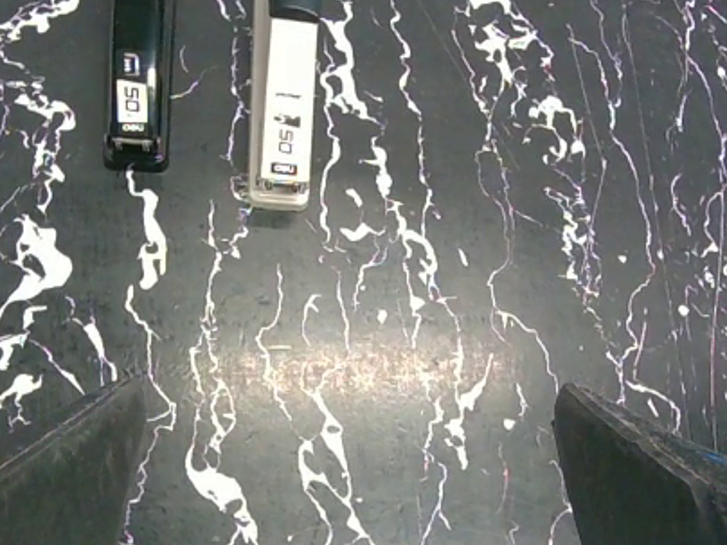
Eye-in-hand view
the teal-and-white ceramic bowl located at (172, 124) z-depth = not in view
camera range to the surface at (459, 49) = 17in
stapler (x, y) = (285, 76)
